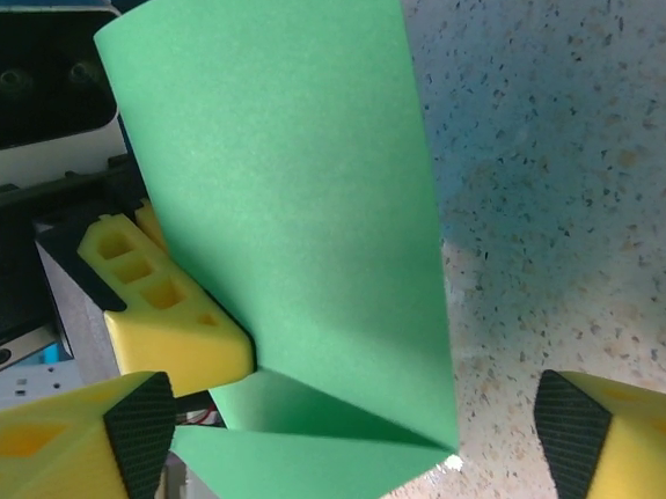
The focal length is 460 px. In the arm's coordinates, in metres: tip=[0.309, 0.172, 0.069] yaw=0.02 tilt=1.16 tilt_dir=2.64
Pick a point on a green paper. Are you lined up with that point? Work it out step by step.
Green paper: at (355, 322)
Where the gripper would land if lowered vertically: (401, 385)
Offset right in the picture ≈ -0.006 m
Offset up in the picture ≈ 0.013 m
Picture right, in the arm's axes = (cos(yaw), sin(yaw)) = (cos(0.02), sin(0.02)) = (1.000, 0.020)
Picture up, in the arm's axes = (-sin(yaw), cos(yaw)) = (-0.020, 1.000)
Move = offset right × picture right + offset up × picture up = -0.006 × (1.000, 0.020) + 0.013 × (-0.020, 1.000) = (-0.006, 0.013) m
Goal = tip + move = (0.309, 0.172) + (-0.006, 0.013) = (0.303, 0.185) m
Distance to move = √((-0.006)² + 0.013²) = 0.014 m
Lined up (within 0.02 m)? 0.014 < 0.02, so yes
